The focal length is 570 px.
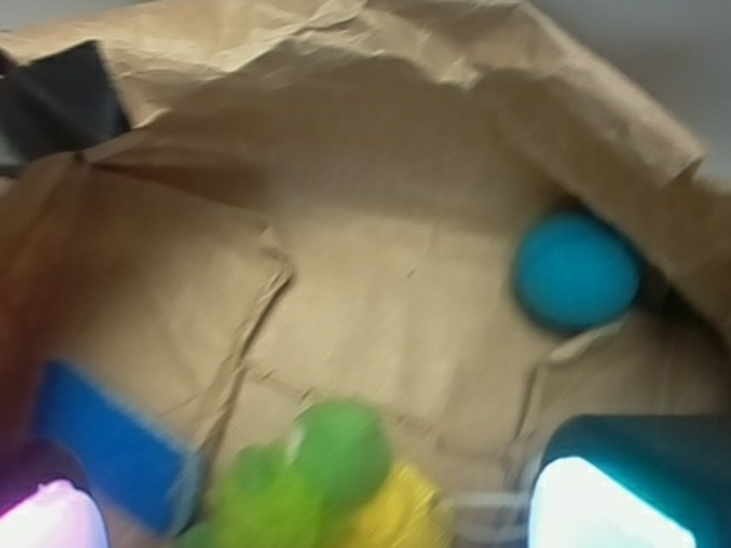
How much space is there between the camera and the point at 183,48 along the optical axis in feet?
0.42

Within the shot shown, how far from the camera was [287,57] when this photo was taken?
138mm

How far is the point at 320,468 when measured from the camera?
0.17 metres

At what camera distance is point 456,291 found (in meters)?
0.22

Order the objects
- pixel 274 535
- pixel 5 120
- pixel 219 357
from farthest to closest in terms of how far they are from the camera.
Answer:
pixel 219 357, pixel 274 535, pixel 5 120

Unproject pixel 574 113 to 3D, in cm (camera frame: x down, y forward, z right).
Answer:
(-4.1, 14.8, 5.3)

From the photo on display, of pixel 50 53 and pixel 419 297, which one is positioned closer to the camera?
pixel 50 53

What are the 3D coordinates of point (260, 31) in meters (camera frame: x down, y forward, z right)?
(-0.059, 0.134, -0.025)

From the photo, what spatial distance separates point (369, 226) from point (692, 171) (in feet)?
0.37

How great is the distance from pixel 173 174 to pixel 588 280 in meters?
0.16

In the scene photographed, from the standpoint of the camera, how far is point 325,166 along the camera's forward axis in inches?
8.56

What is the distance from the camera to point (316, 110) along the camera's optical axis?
19.5cm

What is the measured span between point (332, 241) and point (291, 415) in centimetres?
6.8

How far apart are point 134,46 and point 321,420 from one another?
0.12m

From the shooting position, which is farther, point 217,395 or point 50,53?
point 217,395

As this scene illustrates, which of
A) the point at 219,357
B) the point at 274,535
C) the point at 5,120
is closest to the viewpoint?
the point at 5,120

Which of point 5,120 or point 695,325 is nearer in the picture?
point 5,120

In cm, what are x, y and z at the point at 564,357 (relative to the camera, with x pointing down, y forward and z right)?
(2.8, 19.9, 6.8)

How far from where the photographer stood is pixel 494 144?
19.9 cm

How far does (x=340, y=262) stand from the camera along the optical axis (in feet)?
0.72

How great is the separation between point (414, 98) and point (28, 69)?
11.6cm

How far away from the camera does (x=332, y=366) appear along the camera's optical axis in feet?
0.68

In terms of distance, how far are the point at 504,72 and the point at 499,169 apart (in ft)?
0.21
